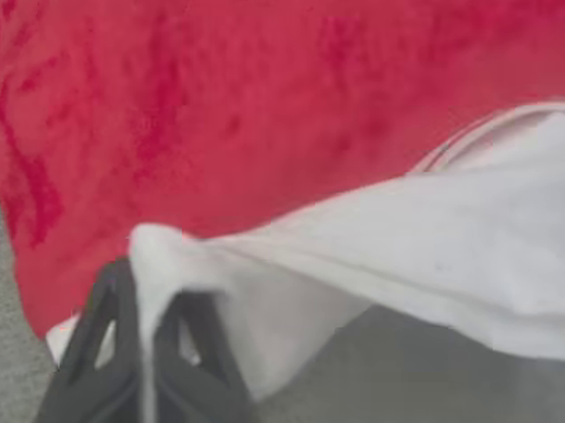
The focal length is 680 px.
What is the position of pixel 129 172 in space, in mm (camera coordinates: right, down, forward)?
(-42, -11, 181)

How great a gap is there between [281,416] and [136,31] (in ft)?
0.40

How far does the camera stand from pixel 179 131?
192 mm

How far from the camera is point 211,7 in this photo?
21.7cm

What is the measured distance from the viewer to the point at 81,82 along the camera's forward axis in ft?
0.63

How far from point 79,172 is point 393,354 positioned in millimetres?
96

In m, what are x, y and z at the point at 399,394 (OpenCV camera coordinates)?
(0.029, 0.046, 0.174)

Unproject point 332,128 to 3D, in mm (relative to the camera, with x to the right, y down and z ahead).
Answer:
(14, -24, 200)

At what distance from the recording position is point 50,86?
0.19 m

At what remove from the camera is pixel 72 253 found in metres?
0.17

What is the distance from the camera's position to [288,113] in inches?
7.89

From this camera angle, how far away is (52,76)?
7.64 inches

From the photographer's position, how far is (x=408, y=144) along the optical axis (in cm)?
20.3

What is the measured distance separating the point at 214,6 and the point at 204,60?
0.02 metres

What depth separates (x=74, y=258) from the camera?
0.547 ft
